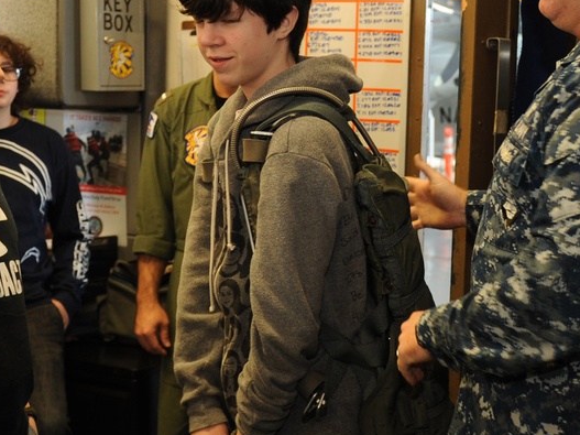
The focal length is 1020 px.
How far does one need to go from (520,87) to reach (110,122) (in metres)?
1.75

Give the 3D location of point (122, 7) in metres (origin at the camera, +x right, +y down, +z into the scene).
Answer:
(-0.55, -0.69, 3.32)

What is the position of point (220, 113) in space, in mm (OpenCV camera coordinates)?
(-130, -194, 1916)

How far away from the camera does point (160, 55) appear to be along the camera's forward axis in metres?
3.58

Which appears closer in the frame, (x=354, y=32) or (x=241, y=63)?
(x=241, y=63)

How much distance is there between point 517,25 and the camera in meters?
2.26

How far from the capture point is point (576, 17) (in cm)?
168

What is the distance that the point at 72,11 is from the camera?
324 centimetres

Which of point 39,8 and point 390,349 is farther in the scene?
point 39,8

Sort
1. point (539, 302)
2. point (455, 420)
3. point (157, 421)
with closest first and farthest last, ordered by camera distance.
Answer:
point (539, 302)
point (455, 420)
point (157, 421)

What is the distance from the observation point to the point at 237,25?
1.75 meters

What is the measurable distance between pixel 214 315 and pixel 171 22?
1949 millimetres

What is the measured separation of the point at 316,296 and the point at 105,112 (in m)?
2.10

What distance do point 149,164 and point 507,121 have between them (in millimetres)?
1230

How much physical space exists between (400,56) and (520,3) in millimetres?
1016

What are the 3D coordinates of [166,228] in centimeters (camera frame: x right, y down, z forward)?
(-36, 3, 300)

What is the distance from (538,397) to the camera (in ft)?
5.31

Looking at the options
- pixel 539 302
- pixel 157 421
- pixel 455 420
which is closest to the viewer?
pixel 539 302

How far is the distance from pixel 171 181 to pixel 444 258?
6578mm

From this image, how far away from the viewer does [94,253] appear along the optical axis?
3443 millimetres

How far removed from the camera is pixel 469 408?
5.66 ft

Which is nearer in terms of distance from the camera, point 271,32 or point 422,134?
point 271,32

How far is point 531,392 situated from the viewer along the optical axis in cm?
162
